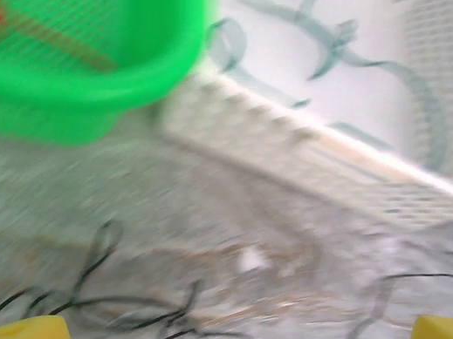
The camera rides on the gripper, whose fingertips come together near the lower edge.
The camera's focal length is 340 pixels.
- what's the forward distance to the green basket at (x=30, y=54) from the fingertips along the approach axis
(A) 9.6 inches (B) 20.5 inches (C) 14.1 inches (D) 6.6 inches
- D
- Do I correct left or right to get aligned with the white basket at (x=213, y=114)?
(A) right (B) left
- B
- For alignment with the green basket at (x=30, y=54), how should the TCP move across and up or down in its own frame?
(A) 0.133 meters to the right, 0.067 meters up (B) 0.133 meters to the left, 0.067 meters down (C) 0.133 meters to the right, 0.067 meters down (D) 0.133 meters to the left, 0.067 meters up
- D
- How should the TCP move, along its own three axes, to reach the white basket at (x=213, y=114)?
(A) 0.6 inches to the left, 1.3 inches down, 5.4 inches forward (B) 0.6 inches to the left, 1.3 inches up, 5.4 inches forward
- B
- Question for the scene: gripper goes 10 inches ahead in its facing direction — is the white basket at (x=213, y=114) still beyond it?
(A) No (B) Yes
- A
